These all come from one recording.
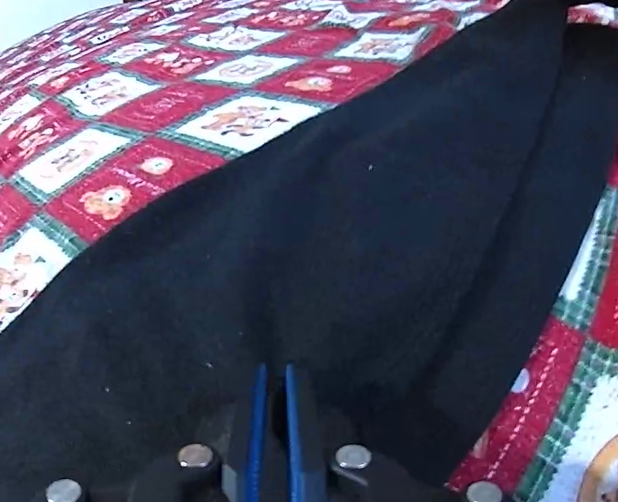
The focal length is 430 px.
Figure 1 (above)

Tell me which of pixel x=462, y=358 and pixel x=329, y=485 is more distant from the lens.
pixel x=462, y=358
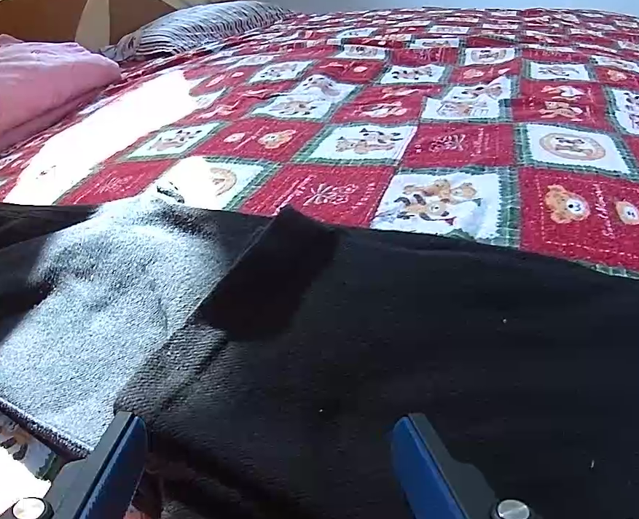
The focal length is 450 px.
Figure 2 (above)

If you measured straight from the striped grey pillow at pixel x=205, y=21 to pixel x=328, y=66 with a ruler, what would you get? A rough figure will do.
922 millimeters
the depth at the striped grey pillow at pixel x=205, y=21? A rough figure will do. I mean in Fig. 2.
1279 millimeters
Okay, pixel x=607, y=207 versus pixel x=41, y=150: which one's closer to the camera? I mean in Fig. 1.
pixel x=607, y=207
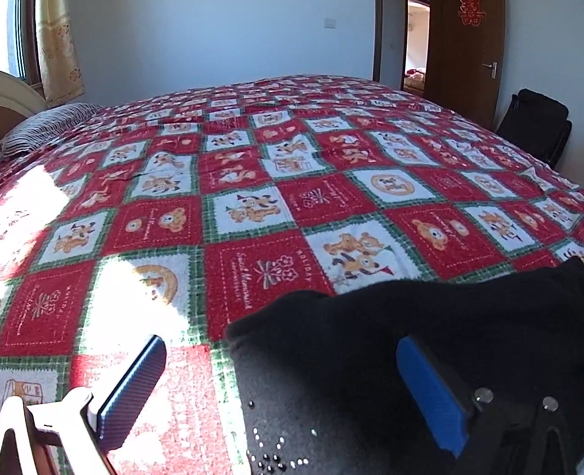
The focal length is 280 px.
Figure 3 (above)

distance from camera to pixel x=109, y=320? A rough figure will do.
143 millimeters
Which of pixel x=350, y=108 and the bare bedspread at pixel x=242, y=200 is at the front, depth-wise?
the bare bedspread at pixel x=242, y=200
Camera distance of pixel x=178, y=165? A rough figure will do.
341 millimeters
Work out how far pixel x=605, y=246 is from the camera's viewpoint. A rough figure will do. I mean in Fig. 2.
199 millimeters
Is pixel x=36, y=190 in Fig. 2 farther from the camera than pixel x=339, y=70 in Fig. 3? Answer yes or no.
no
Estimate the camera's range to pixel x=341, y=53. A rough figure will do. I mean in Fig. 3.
1735 millimeters
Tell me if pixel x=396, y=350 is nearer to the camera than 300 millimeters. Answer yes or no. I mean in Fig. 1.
yes
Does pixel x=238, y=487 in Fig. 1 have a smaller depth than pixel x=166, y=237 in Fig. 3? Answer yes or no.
yes
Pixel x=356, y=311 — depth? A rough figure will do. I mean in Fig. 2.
164 millimeters
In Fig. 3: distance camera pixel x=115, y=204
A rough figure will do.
258 millimeters
